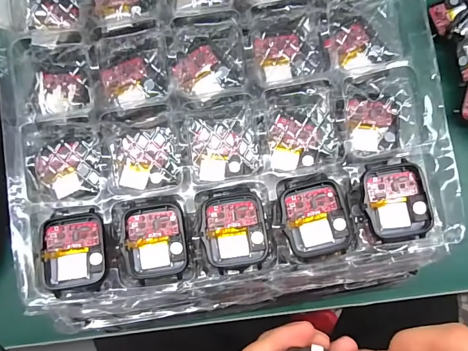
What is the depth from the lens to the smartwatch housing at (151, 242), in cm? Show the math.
Edges: (157, 204), (156, 278)
Actual span parallel to the image plane ≈ 4.5 cm
Apparent span = √((157 − 156)² + (278 − 204)²) = 74 px
Focal length ≈ 350 px
Depth = focal length × actual span / apparent span = 350 × 4.5 / 74 = 21.3 cm
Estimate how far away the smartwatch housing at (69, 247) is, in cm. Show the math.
Edges: (72, 215), (72, 289)
Actual span parallel to the image plane ≈ 4.4 cm
Apparent span = 289 − 215 = 74 px
Depth = focal length × actual span / apparent span = 350 × 4.4 / 74 = 20.8 cm
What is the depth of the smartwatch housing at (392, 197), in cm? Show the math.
Edges: (397, 164), (397, 241)
Actual span parallel to the image plane ≈ 4.6 cm
Apparent span = 241 − 164 = 77 px
Depth = focal length × actual span / apparent span = 350 × 4.6 / 77 = 20.9 cm
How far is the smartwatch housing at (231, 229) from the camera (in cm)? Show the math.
Edges: (235, 190), (235, 269)
Actual span parallel to the image plane ≈ 4.8 cm
Apparent span = 269 − 190 = 79 px
Depth = focal length × actual span / apparent span = 350 × 4.8 / 79 = 21.3 cm
